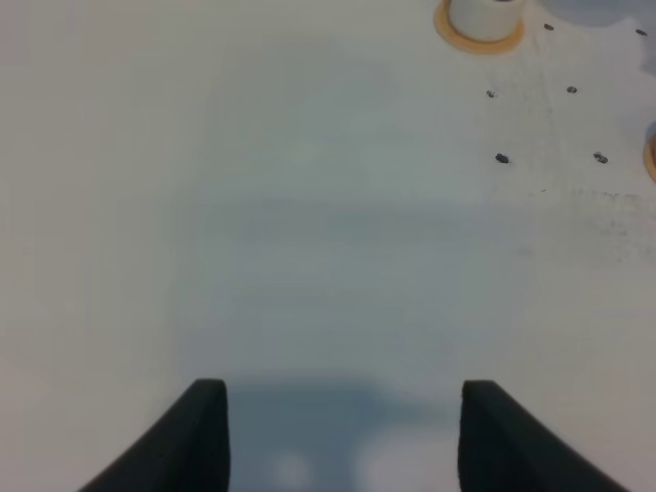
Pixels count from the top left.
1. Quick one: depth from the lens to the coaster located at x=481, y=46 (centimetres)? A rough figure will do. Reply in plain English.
The camera is 47 cm from the coaster located at x=481, y=46.
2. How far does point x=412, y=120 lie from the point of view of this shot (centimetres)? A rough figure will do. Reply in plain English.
43 cm from the camera.
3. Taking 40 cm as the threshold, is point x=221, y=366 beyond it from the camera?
no
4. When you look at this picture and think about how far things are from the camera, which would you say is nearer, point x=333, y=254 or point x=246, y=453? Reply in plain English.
Should be point x=246, y=453.
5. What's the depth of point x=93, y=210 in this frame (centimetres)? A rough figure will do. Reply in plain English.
The camera is 37 cm from point x=93, y=210.
